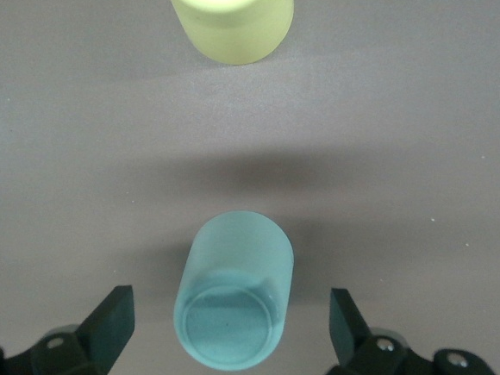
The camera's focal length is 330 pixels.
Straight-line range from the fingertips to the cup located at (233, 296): 0.3 centimetres.
